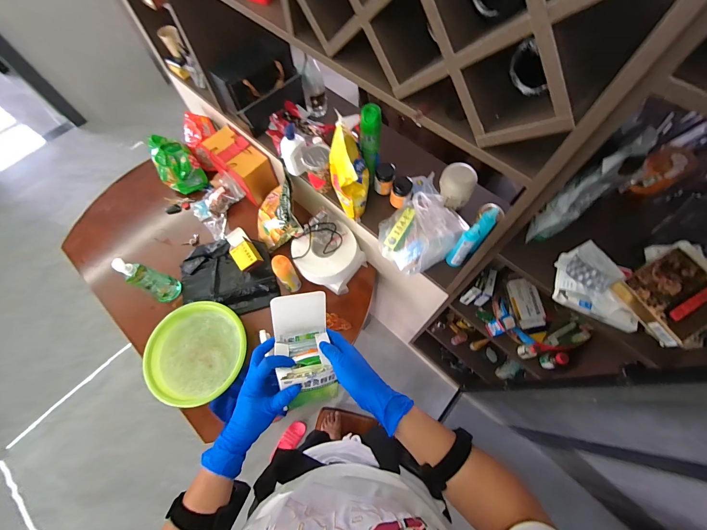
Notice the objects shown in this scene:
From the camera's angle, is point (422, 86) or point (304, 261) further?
point (304, 261)

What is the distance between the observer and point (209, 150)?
1180 mm

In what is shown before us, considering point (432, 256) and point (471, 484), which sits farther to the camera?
point (432, 256)

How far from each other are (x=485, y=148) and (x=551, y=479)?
170.5 centimetres

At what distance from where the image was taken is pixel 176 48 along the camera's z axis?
1188 mm

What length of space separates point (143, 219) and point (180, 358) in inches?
35.44

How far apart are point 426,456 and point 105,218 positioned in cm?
162.7

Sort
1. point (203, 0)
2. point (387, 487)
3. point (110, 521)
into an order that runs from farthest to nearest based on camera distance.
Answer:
point (110, 521) > point (203, 0) > point (387, 487)

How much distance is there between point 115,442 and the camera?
63.18 inches

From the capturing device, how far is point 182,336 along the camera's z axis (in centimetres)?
104.8

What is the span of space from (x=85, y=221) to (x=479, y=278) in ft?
5.226

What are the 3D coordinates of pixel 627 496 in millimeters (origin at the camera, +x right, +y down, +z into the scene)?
(1204, 1016, 1332)

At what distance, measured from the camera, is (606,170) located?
0.448 metres

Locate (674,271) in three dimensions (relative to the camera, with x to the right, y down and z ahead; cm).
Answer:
(55.5, 1.1, 52.6)

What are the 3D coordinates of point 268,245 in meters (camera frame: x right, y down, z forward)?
(-0.337, -0.077, 1.199)

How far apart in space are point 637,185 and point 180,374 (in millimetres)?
1352

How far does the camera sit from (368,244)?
1157 millimetres

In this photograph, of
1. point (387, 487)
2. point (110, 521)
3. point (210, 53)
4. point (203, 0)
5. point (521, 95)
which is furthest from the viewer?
point (110, 521)

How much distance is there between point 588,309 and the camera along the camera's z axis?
1.916ft

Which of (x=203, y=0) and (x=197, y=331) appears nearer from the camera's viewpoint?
(x=203, y=0)

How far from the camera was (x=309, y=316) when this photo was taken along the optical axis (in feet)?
1.596

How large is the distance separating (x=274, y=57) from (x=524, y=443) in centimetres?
200.3

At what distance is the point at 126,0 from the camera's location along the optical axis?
108.9cm
